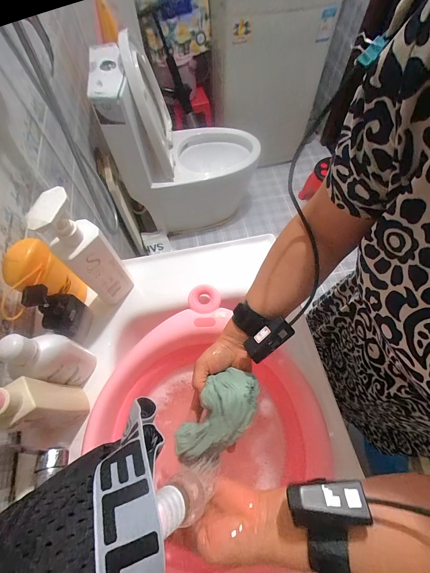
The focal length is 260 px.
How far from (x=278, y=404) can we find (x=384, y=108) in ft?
1.532

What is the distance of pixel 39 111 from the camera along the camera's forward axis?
0.647 m

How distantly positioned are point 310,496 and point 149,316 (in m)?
0.391

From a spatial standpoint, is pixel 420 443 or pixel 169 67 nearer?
pixel 420 443

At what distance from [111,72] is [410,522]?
1.302m

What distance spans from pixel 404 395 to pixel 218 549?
32.0 cm

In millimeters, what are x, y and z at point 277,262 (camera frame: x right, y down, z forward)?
(91, -35, 380)

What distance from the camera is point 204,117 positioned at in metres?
1.600

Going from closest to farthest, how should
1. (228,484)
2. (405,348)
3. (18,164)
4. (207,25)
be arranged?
(405,348) < (228,484) < (18,164) < (207,25)

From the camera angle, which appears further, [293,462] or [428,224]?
[293,462]

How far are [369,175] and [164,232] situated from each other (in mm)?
1392

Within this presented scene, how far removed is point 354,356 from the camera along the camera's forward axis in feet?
1.621

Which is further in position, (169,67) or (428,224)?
(169,67)

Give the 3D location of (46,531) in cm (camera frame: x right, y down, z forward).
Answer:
(-8.8, 12.8, 13.7)

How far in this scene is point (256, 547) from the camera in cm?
26.2

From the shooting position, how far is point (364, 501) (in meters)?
0.235

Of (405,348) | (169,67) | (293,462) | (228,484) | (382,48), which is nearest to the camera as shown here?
(382,48)

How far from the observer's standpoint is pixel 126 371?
0.447m

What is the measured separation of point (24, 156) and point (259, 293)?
57.9 cm

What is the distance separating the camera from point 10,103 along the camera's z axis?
53.9 cm

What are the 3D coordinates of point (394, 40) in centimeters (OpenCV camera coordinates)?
(12.5, -17.1, 18.1)

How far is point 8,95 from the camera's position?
0.542 metres

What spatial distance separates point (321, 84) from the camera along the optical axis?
1.449 m
